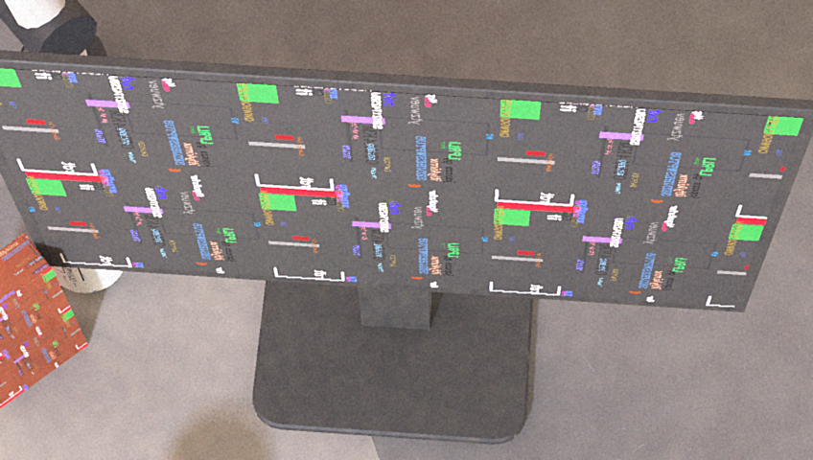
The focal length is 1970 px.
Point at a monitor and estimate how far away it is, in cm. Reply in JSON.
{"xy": [397, 215], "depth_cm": 136.8}
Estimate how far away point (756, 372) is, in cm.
158.8
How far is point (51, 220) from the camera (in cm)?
142.6
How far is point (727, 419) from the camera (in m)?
1.572
